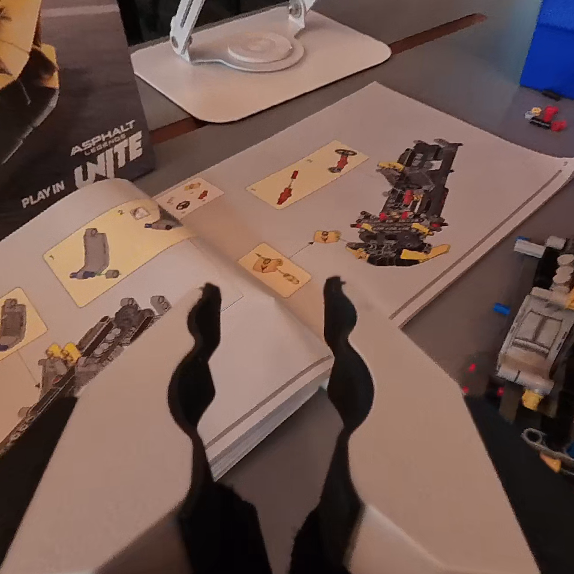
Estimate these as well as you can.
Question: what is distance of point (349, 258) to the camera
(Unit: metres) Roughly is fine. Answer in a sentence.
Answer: In camera coordinates, point (349, 258) has a depth of 0.30 metres.

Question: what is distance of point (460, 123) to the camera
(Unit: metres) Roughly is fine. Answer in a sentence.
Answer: In camera coordinates, point (460, 123) has a depth of 0.42 metres.

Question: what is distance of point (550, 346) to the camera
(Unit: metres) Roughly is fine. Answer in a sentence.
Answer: In camera coordinates, point (550, 346) has a depth of 0.24 metres.

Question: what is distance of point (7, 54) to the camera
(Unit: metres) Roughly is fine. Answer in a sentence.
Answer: In camera coordinates, point (7, 54) has a depth of 0.27 metres.

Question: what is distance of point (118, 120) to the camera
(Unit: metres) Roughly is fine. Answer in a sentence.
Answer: In camera coordinates, point (118, 120) has a depth of 0.33 metres.

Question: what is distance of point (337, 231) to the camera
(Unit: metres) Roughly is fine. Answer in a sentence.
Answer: In camera coordinates, point (337, 231) has a depth of 0.32 metres.

